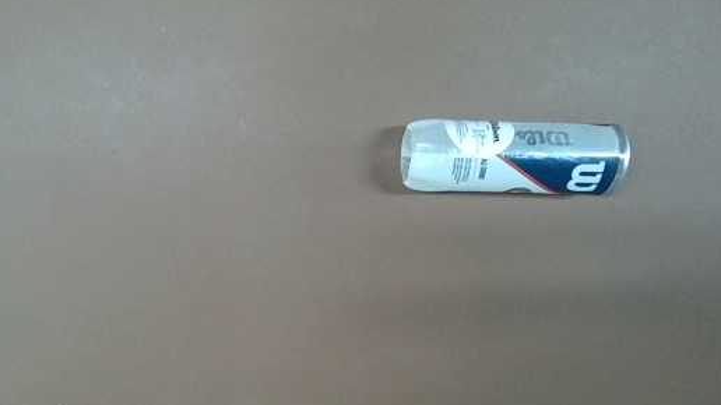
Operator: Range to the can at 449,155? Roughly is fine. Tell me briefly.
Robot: I'd say 54 centimetres.
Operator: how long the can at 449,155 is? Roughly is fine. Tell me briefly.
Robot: It's 22 centimetres long.
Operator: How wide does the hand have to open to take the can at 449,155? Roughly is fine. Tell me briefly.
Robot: 7 centimetres, roughly.
